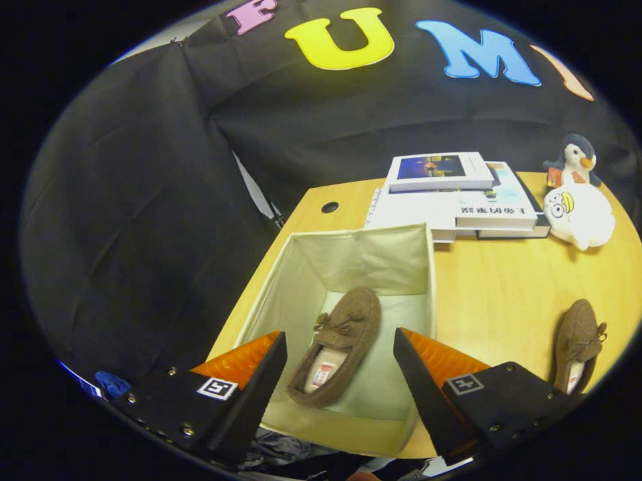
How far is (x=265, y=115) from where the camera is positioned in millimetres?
686

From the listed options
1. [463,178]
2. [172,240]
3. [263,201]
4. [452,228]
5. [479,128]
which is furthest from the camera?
[263,201]

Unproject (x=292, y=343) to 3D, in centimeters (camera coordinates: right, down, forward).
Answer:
(-4.5, 17.2, 28.6)

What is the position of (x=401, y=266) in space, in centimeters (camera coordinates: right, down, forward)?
(11.0, 4.0, 28.6)

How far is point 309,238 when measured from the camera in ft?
0.992

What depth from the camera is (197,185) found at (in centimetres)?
72.4

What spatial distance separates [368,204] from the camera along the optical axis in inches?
23.53

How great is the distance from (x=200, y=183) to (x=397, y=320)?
0.826 metres

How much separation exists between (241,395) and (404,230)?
0.780 ft

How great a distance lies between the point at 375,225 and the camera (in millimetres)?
404

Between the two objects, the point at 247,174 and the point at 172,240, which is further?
the point at 247,174

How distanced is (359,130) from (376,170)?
0.177 metres

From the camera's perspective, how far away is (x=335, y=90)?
21.60 inches

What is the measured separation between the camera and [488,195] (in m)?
0.334

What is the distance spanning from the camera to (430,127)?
0.542 metres

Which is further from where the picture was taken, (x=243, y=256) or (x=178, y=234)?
(x=243, y=256)

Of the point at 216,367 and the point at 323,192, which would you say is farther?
the point at 323,192

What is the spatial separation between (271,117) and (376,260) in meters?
0.740

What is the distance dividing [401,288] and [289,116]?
73.8cm

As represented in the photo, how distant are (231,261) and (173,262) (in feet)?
0.844

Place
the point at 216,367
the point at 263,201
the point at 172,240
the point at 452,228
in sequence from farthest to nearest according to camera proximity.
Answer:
1. the point at 263,201
2. the point at 172,240
3. the point at 452,228
4. the point at 216,367

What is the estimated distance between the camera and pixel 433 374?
0.246 feet

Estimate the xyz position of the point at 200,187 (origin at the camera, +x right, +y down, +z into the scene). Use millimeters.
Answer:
(-468, -236, 734)
